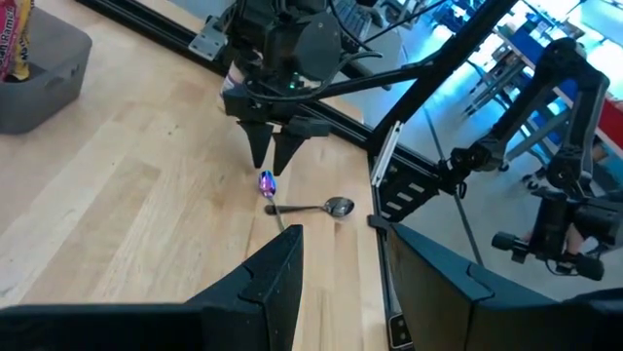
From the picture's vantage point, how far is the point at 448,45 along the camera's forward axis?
1.895ft

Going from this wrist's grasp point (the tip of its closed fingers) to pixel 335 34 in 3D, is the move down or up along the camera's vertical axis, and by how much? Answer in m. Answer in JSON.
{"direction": "up", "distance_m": 0.194}

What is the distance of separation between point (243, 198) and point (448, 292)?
1.406ft

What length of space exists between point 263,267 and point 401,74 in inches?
24.30

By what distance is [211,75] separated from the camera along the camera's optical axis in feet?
2.035

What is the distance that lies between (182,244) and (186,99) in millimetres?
273

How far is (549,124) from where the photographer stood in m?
3.404

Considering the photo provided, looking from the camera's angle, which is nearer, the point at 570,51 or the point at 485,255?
the point at 570,51

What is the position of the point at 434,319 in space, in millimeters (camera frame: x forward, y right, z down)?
(73, 28, 33)

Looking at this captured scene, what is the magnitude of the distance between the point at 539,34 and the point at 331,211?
486.1 cm

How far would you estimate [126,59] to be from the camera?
0.523m

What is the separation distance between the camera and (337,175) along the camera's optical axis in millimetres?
631

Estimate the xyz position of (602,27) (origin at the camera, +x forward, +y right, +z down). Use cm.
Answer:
(376.2, 346.2, -181.2)

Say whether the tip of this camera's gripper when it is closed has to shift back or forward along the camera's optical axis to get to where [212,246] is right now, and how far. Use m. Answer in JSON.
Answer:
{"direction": "forward", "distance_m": 0.290}

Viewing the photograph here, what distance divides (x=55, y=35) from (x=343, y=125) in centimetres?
53.6

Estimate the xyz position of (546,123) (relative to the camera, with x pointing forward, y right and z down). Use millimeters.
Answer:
(3448, 2569, -612)

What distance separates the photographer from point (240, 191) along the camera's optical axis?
1.568ft

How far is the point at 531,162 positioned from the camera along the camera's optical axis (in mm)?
4238

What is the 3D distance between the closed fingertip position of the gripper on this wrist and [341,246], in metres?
0.417

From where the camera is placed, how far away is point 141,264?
34.2 centimetres

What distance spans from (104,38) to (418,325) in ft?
2.125

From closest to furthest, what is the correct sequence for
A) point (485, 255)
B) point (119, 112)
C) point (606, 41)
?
point (119, 112)
point (485, 255)
point (606, 41)

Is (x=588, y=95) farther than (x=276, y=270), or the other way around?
(x=588, y=95)

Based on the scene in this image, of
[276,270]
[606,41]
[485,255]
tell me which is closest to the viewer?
[276,270]

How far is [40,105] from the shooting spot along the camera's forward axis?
35.6 centimetres

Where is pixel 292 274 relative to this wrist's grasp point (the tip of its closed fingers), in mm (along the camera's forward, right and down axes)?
(-28, -16, 6)

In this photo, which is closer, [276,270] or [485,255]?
[276,270]
